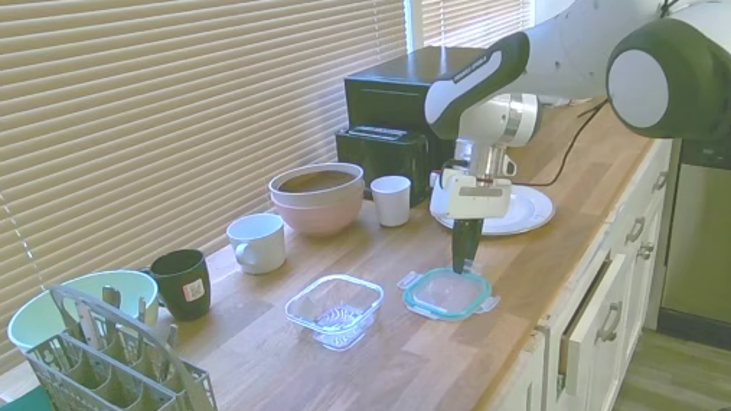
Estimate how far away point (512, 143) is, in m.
0.876
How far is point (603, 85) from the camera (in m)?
0.645
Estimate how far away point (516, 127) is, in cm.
85.1
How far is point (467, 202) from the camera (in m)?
0.952
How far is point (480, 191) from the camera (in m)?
0.981
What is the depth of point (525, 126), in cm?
85.3
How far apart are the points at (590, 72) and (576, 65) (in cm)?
1.8
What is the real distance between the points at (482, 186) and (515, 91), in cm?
28.6
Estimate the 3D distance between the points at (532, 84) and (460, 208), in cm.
29.7
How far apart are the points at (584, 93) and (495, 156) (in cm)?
28.5
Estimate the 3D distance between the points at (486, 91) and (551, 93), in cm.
8.4
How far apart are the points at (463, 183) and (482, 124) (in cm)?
12.7
